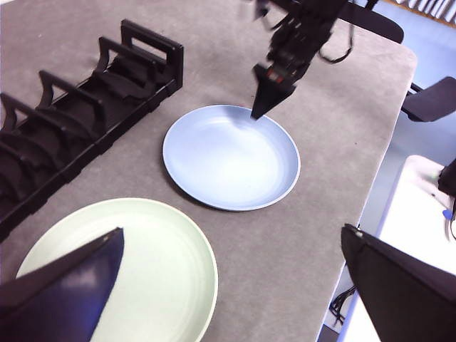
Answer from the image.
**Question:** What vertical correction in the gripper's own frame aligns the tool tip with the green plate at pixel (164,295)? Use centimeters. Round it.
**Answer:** Down by 18 cm

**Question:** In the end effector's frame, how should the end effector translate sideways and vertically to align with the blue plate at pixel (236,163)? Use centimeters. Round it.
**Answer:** Right by 1 cm and down by 9 cm

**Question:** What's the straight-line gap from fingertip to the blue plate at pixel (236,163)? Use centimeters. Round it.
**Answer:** ~35 cm

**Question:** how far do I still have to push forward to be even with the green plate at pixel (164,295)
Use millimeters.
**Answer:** ~166 mm

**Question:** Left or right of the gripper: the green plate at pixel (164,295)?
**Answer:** Left

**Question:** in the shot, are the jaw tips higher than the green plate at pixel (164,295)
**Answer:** Yes

